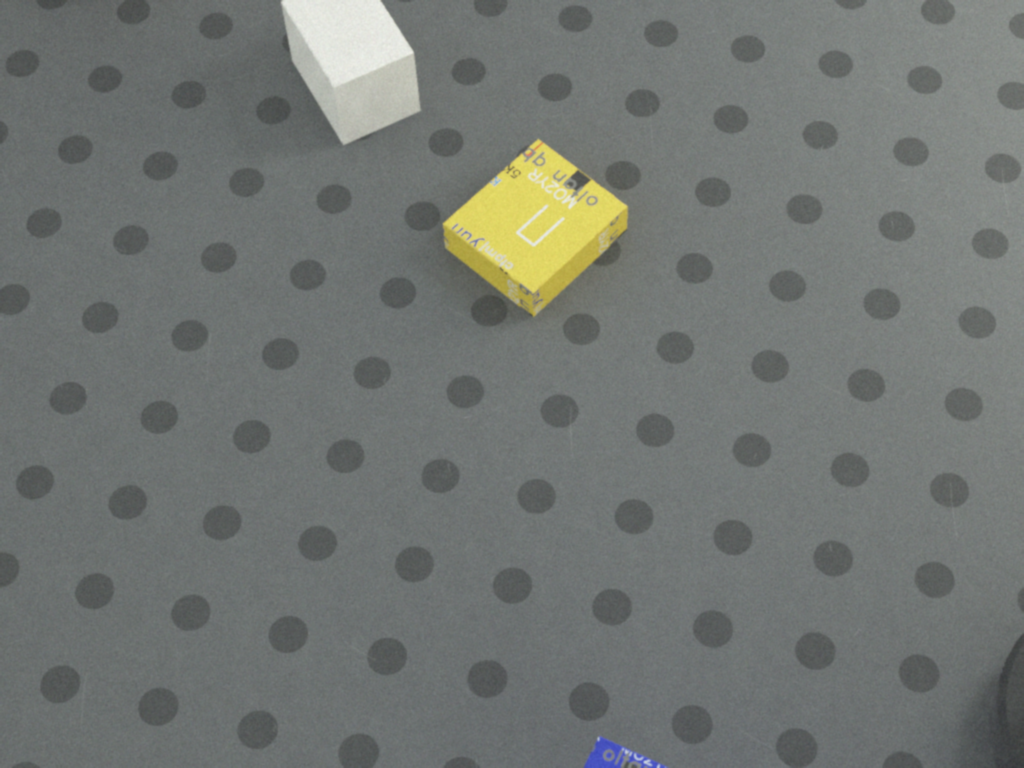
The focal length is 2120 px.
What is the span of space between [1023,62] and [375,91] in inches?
16.27

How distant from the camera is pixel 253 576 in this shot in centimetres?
119.1

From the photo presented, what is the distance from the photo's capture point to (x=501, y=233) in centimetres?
126.5

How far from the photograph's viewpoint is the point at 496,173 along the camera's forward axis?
1320 mm

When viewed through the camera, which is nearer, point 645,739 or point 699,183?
point 645,739

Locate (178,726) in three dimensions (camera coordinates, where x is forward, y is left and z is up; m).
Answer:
(1.149, 0.181, -0.186)

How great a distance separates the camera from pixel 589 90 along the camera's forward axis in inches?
53.11

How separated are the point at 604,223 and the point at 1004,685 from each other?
361 millimetres

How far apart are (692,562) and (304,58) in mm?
406

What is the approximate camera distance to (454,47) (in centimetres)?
136.9

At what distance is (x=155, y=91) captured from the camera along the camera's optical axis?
135.9 centimetres

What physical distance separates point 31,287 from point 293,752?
1.133ft

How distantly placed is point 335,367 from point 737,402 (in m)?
0.238

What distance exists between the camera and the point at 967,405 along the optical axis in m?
1.230

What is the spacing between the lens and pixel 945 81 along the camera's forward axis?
1.344 meters

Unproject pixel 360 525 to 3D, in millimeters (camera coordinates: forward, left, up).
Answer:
(1204, 86, -81)

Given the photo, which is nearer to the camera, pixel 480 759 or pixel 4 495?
pixel 480 759

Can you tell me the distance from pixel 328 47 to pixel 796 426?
367 mm

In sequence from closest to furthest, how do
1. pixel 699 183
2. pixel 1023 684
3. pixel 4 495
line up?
1. pixel 1023 684
2. pixel 4 495
3. pixel 699 183

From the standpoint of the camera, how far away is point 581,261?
1.271 m

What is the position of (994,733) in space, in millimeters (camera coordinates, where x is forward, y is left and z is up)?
(1114, -254, -184)

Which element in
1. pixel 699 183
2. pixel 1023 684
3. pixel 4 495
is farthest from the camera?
pixel 699 183

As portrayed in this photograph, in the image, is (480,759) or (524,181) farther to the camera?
(524,181)
